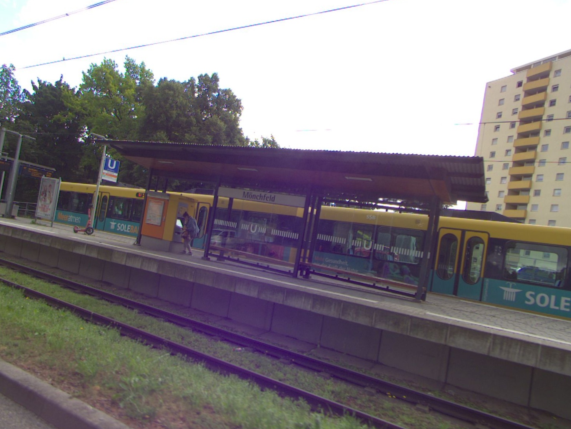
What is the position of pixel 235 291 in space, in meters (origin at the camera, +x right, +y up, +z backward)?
(-1.08, -1.58, -8.24)

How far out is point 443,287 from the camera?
1248 centimetres

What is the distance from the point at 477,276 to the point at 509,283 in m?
0.84

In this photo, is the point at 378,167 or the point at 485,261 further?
the point at 485,261

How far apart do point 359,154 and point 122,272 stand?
24.2 feet

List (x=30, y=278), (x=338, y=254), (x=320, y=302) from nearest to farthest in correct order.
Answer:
(x=320, y=302), (x=30, y=278), (x=338, y=254)

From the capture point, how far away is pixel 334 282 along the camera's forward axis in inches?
436

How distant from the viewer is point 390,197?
10.0 metres

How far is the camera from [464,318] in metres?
7.18

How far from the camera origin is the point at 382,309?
22.2ft

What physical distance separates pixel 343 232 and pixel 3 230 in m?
12.7

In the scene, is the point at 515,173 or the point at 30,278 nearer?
the point at 30,278

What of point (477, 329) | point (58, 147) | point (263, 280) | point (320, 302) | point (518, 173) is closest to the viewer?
point (477, 329)

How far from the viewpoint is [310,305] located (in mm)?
7377

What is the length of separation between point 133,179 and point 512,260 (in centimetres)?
2794

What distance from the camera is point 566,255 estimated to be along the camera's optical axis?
1318 cm

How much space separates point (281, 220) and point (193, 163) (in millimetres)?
4978

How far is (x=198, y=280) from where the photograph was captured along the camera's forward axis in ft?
28.7

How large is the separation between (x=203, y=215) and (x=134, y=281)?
29.8ft

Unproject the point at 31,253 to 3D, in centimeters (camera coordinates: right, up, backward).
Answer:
(-912, -133, -1346)

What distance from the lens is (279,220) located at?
51.4 feet

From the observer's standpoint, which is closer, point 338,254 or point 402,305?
point 402,305

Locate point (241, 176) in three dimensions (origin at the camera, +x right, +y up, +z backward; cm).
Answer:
(-141, 113, -1220)
